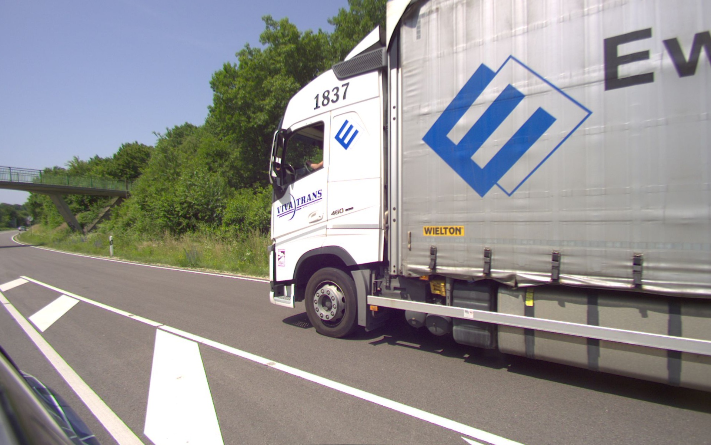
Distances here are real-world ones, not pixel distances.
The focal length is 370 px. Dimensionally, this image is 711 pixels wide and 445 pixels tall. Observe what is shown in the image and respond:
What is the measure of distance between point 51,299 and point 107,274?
472 cm

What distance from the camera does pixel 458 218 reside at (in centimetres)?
380

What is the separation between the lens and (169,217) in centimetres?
2431

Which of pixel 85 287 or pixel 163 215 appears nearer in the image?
pixel 85 287

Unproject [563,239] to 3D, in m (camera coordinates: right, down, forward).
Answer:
(1.91, 0.15, 3.30)

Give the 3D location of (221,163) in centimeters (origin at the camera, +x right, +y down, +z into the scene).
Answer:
(-1257, -547, 3612)

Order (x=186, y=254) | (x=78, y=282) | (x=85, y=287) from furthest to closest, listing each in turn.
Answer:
(x=186, y=254) → (x=78, y=282) → (x=85, y=287)

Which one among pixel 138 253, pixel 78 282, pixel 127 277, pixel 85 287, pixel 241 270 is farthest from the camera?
pixel 138 253

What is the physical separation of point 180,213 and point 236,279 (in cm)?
1445

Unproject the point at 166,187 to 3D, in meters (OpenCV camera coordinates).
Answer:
(-12.09, -2.16, 24.31)

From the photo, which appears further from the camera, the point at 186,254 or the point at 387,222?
the point at 186,254

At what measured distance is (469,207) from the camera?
372 cm

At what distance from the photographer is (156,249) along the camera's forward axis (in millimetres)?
20264

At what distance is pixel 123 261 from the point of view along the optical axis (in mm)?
17479

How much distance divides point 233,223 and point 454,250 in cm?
1792

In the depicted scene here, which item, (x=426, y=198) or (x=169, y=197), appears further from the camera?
(x=169, y=197)

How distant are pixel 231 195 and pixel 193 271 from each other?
1106cm

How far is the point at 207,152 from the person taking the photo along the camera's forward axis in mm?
36446

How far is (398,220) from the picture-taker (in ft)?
13.9

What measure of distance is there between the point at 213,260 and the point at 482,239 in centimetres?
1506

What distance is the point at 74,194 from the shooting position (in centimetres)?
3934

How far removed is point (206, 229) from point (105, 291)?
1289 centimetres

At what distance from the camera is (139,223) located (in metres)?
29.1
